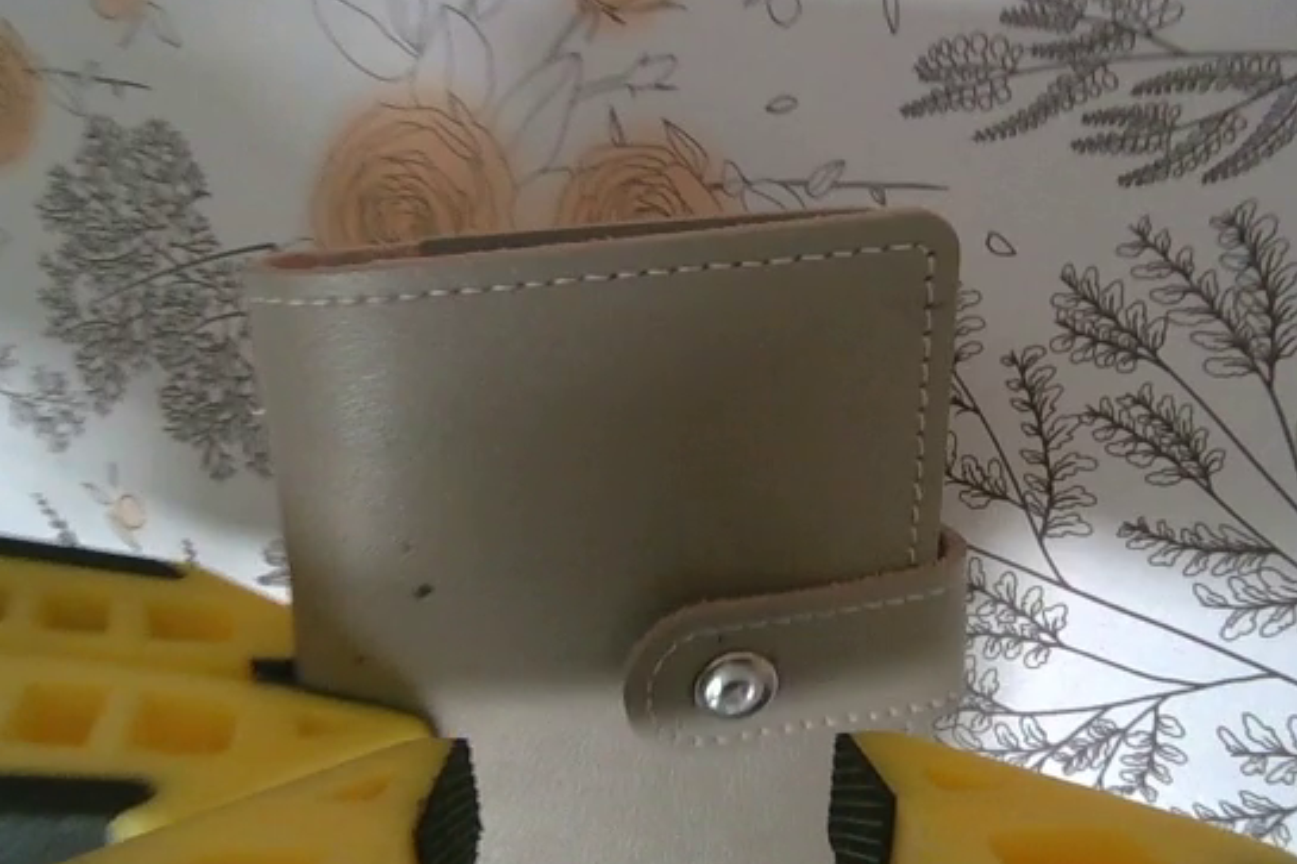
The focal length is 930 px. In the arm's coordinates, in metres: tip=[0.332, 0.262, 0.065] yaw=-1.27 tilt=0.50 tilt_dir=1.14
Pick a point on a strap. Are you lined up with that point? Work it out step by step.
Strap: pixel (796, 648)
Spot straight below the gripper: (703, 718)
Error right in the picture ≈ 0.009 m
Error up in the picture ≈ 0.007 m
Picture right, in the arm's axes = (cos(yaw), sin(yaw)) = (cos(-1.27), sin(-1.27)) = (0.296, -0.955)
Picture up, in the arm's axes = (-sin(yaw), cos(yaw)) = (0.955, 0.296)
Move = error right · picture right + error up · picture up = 0.009 · (0.296, -0.955) + 0.007 · (0.955, 0.296) = (0.009, -0.007) m
New position = tip + move = (0.332, 0.262) + (0.009, -0.007) = (0.341, 0.255) m
Distance to move = √(0.009² + (-0.007)²) = 0.011 m
Lined up (within 0.02 m)? 0.011 < 0.02, so yes
